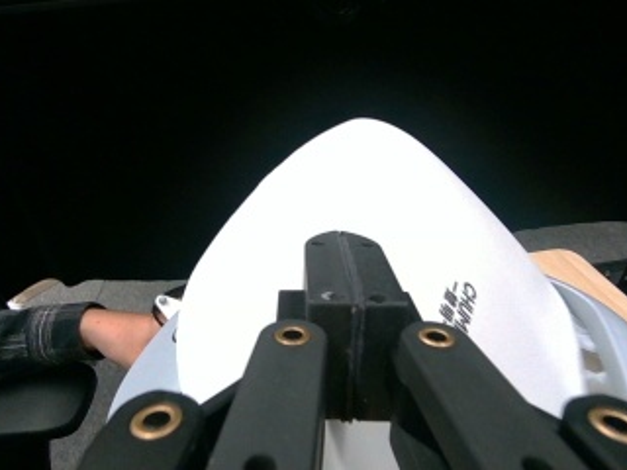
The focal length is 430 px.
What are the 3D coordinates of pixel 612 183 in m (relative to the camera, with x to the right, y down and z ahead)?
(0.993, -0.173, 1.453)

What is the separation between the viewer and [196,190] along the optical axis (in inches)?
49.07

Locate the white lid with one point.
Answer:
(351, 214)

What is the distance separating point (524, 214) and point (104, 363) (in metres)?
1.492

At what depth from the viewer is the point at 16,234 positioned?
4.092 ft

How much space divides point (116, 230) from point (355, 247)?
134.3cm

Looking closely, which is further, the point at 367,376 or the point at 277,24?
the point at 277,24

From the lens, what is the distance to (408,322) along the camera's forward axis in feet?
0.261

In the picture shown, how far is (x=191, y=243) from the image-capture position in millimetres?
1354

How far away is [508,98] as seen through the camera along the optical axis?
1222 millimetres

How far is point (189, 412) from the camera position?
0.056m

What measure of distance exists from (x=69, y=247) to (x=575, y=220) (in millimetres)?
1723

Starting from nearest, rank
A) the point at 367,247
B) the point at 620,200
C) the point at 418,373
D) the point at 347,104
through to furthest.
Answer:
the point at 418,373
the point at 367,247
the point at 347,104
the point at 620,200

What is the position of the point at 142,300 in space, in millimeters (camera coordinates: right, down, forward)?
(-547, 209, 1332)

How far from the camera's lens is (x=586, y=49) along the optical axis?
45.89 inches

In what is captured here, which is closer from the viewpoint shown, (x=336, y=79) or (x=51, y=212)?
(x=336, y=79)

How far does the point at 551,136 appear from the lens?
4.321ft

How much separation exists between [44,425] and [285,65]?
0.928 metres
